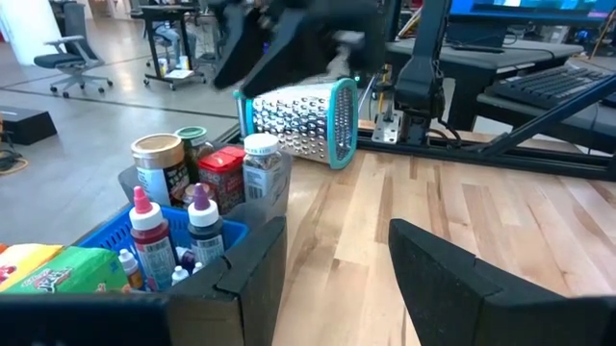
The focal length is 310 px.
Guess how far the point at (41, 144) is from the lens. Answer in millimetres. 2562 millimetres
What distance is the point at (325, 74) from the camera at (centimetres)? 27 centimetres
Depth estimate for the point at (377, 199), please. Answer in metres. 0.49 metres
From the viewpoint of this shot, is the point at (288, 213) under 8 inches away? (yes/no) No
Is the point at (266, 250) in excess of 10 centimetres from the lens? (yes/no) No
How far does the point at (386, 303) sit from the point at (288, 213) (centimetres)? 19 centimetres
